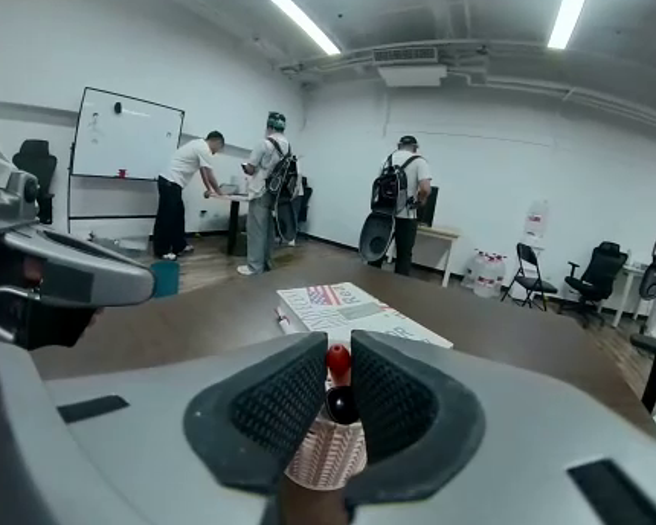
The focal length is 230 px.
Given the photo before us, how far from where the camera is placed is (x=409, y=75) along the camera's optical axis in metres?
2.46

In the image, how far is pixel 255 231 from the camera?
7.639ft

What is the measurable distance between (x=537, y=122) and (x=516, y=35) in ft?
4.10

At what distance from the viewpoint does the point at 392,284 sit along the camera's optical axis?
0.65 m

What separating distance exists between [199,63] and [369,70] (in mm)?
2763

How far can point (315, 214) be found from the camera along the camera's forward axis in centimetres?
429.8

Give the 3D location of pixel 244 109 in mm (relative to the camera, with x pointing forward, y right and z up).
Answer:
(3031, -1359, 2358)

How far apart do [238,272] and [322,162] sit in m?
2.65

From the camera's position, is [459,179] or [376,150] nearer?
[459,179]

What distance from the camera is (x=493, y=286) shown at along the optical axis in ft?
8.28

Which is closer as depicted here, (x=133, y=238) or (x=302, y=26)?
(x=302, y=26)

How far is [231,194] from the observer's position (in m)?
2.84

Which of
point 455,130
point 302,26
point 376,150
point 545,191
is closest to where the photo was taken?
point 302,26

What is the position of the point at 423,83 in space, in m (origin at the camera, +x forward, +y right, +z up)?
(2.580, 1.407, 2.590)

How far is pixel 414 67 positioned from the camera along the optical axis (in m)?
2.26

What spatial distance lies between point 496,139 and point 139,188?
184.81 inches

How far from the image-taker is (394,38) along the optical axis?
231.1 cm
